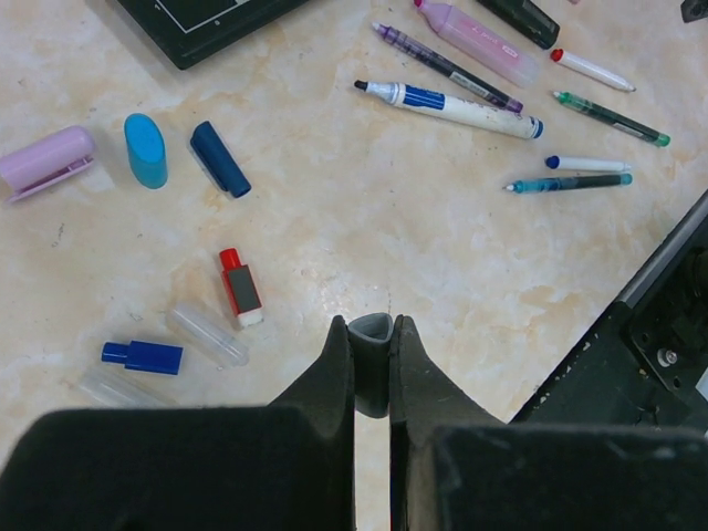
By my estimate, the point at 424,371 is 0.10 metres from the camera.
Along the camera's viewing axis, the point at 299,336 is 0.26 metres out.
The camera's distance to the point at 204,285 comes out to 0.25 metres.
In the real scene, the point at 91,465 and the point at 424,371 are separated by 0.08 metres, point to point.
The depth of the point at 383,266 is 0.28 metres.
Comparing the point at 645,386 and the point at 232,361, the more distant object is the point at 645,386.
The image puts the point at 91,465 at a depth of 0.03 metres.
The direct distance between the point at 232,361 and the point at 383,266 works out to 0.10 metres.
